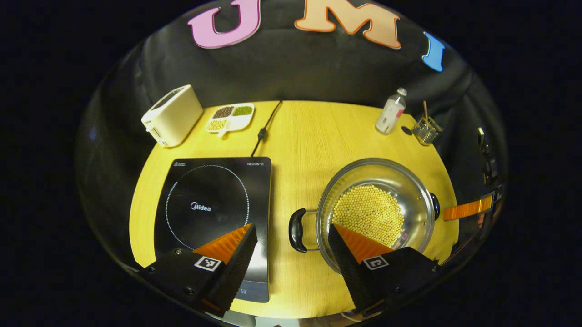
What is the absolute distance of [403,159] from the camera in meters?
0.347

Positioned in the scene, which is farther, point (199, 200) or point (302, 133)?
point (302, 133)

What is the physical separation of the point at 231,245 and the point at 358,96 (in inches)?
23.11

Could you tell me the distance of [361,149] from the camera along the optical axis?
35.9 cm

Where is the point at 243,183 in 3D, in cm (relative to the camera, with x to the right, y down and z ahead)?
(-8.5, 3.4, 24.7)

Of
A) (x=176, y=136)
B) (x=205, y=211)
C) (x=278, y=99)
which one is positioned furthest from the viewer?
(x=278, y=99)

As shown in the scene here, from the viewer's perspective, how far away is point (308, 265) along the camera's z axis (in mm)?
202

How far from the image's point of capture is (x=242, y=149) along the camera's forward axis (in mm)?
352

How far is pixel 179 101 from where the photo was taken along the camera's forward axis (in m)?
0.302

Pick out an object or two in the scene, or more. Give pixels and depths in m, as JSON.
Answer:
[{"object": "table", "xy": [309, 136], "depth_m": 0.383}, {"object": "cooktop", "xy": [213, 213], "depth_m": 0.211}]

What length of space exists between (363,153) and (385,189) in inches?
4.97

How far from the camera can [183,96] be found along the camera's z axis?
0.315m

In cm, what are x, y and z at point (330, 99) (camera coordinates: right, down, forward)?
(14.4, -28.1, 47.2)

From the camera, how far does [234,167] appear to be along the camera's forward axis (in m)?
0.266

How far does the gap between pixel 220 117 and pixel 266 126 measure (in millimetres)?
178

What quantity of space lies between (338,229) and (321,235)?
0.081 meters

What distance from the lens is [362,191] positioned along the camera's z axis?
278 mm
